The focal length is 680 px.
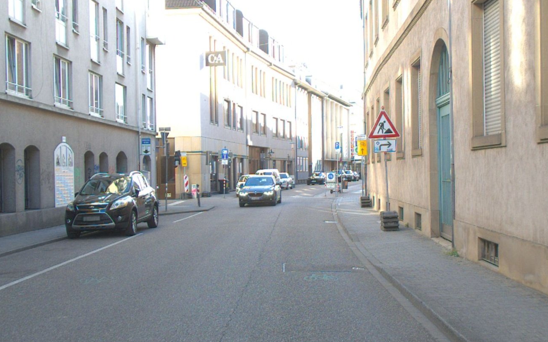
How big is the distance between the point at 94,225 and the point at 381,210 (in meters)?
11.5

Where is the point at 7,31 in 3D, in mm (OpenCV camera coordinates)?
(-7096, -3546, 18358)

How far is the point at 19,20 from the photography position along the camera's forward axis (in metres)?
19.4

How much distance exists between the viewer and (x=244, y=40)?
209ft

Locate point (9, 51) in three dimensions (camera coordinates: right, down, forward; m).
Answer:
(-7.18, -3.09, 18.69)

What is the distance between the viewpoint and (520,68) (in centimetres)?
886

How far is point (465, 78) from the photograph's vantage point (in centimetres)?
1151

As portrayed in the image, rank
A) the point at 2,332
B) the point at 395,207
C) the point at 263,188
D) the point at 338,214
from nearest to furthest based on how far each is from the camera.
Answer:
the point at 2,332 < the point at 395,207 < the point at 338,214 < the point at 263,188

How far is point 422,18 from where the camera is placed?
15.8 metres

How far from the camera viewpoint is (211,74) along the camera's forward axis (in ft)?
165

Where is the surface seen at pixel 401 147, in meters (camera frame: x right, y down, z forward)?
(3.78, -0.64, 20.16)

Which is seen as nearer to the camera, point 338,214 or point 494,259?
point 494,259

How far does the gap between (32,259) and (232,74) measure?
44.0m

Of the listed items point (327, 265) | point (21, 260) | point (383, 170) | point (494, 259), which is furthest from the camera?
point (383, 170)

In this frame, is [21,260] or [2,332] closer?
[2,332]

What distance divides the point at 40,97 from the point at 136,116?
36.5 feet

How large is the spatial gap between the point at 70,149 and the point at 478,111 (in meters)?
15.8

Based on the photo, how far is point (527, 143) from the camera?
873 cm

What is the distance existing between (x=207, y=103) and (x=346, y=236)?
3238cm

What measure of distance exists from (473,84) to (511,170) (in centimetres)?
206

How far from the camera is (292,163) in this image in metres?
80.0

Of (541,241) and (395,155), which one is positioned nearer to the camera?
(541,241)

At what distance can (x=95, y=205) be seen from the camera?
711 inches
